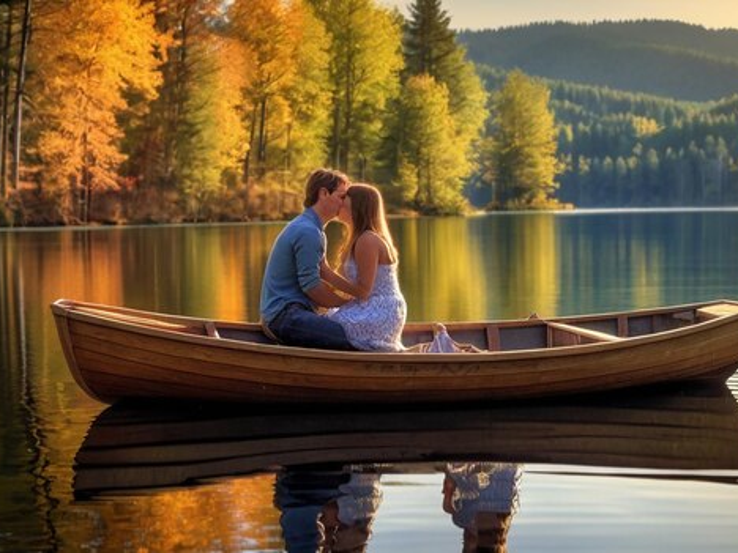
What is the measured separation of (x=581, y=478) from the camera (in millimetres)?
9666

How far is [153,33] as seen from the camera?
5321cm

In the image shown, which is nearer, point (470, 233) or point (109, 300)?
point (109, 300)

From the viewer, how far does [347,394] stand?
40.5 ft

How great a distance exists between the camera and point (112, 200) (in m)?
56.9

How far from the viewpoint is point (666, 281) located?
2840 centimetres

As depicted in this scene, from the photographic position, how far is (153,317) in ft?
45.4

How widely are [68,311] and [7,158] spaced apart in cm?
4389

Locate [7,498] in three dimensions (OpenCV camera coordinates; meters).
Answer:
(-2.33, 1.43, 8.97)

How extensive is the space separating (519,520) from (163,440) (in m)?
3.80

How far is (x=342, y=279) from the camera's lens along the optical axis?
12765 mm

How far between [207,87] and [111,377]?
45729mm

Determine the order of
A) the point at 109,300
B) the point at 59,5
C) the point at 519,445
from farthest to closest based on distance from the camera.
the point at 59,5 → the point at 109,300 → the point at 519,445

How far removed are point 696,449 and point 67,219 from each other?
151ft

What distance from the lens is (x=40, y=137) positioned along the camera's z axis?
52.7 metres

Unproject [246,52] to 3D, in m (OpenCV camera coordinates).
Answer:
(-5.39, -9.88, 61.53)

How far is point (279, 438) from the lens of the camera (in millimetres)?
11218

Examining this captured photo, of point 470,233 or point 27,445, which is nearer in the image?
point 27,445

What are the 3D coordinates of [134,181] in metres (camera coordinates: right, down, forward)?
(-9.80, -3.96, 58.30)

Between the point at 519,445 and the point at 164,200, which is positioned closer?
the point at 519,445

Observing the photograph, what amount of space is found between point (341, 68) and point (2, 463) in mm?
64414

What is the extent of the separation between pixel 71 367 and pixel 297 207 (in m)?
52.9

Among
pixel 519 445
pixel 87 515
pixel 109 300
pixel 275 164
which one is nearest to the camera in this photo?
pixel 87 515
